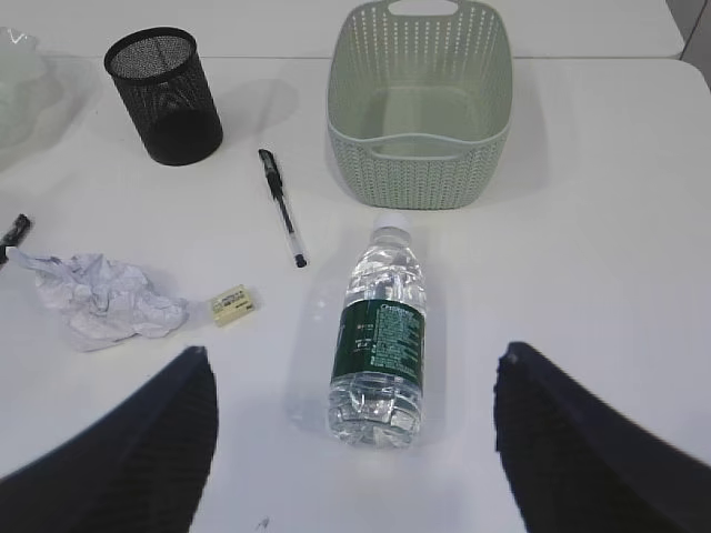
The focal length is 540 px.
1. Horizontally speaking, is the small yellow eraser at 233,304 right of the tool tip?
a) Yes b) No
b
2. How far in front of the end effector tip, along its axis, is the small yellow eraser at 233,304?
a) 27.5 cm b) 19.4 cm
a
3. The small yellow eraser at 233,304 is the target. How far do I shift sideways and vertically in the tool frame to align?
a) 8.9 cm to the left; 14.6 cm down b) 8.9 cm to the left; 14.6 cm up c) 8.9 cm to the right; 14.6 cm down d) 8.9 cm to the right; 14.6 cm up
a
